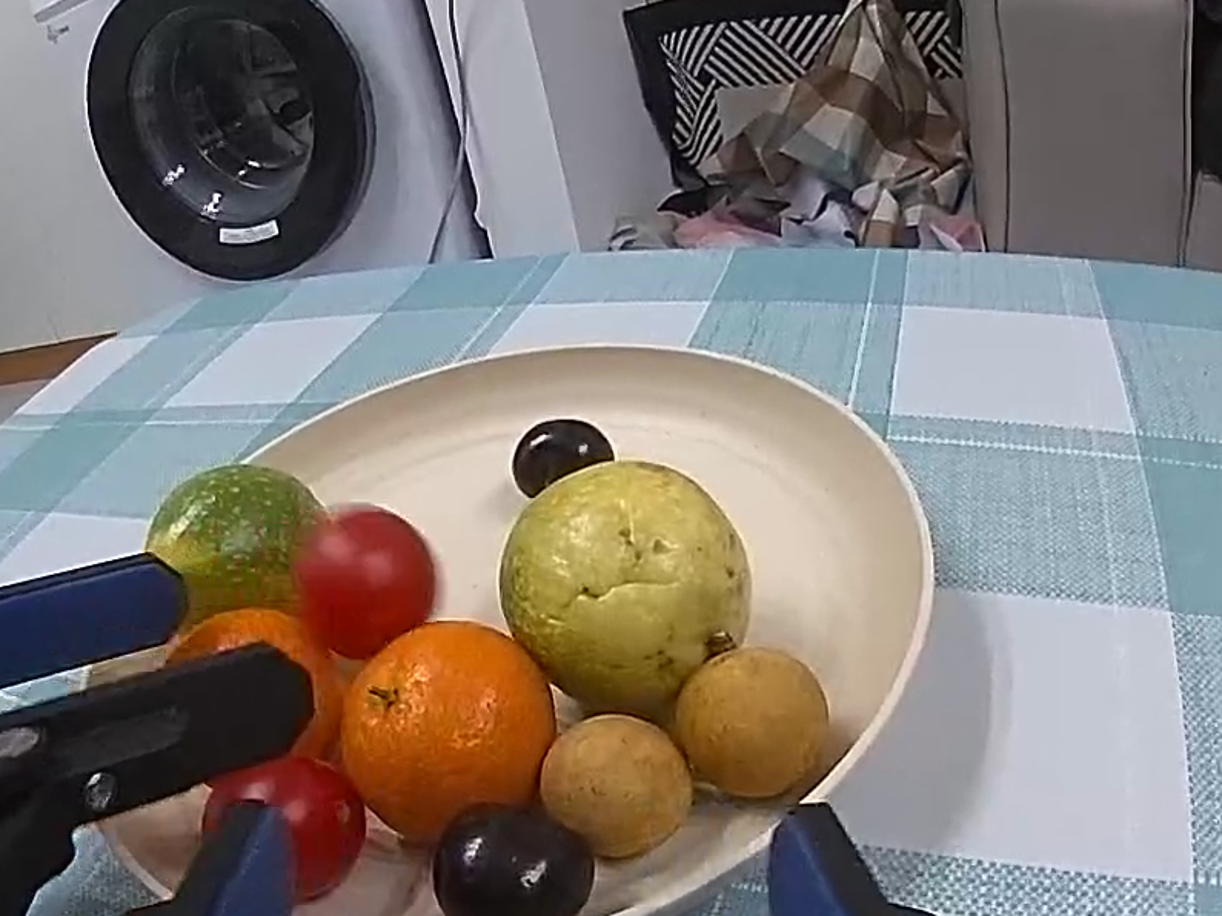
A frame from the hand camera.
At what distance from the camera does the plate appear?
8.8 inches
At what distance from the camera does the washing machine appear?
38.8 inches
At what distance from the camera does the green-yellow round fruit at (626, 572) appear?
6.4 inches
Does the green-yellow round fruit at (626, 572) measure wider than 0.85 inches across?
yes
